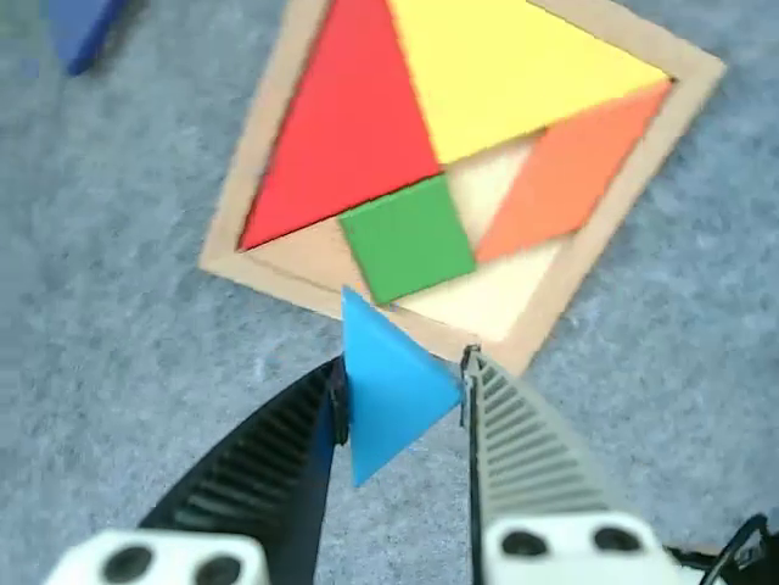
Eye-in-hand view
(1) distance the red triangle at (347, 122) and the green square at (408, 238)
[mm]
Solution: 41 mm
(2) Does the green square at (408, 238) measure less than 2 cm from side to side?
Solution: no
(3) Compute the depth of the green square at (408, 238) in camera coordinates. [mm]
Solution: 180 mm
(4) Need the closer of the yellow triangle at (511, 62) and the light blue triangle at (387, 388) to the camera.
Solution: the light blue triangle
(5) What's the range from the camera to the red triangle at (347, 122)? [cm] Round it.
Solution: 17 cm
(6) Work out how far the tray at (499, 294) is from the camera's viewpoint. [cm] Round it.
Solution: 20 cm
